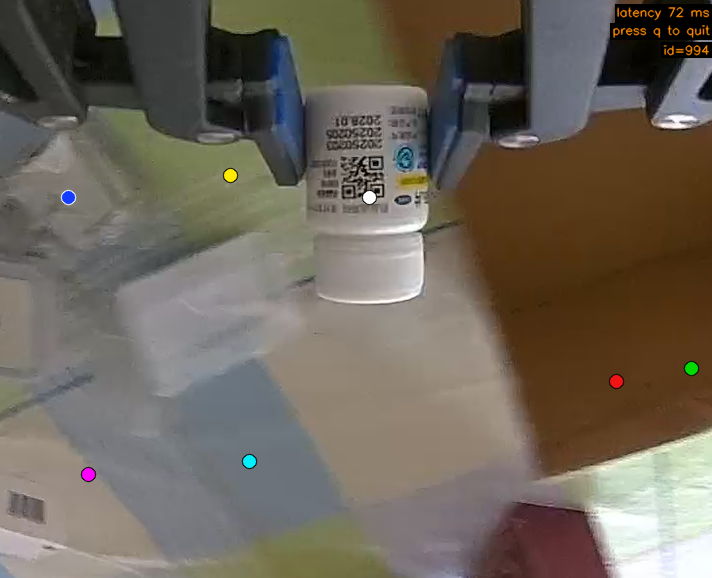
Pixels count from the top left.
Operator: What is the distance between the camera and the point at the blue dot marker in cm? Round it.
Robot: Approximately 35 cm.
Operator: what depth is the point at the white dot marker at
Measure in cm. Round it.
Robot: Approximately 15 cm.
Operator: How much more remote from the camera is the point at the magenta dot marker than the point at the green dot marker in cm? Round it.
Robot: Approximately 15 cm.
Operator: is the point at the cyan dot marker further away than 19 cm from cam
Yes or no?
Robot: Yes.
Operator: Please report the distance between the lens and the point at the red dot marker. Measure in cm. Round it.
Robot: Approximately 32 cm.
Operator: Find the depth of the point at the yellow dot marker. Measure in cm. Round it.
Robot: Approximately 35 cm.
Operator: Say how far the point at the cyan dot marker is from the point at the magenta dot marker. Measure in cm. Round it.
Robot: Approximately 11 cm.
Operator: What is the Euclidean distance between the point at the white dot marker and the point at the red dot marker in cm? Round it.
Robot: Approximately 22 cm.
